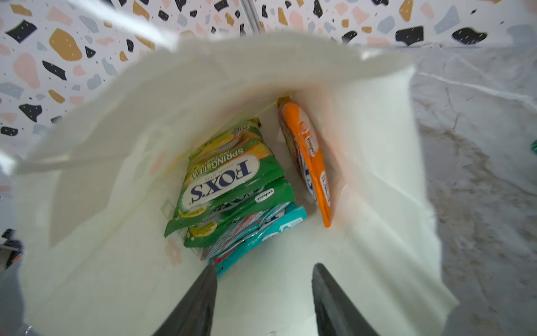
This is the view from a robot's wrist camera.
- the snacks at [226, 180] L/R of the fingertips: Left
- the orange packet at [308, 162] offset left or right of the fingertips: Right: 5.0 centimeters
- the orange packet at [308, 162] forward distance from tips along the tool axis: 12.3 centimeters
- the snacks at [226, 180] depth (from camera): 21.2 centimeters
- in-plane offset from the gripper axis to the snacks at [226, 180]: Left: 4.0 centimeters; down: 2.0 centimeters
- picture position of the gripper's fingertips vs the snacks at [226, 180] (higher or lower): Lower
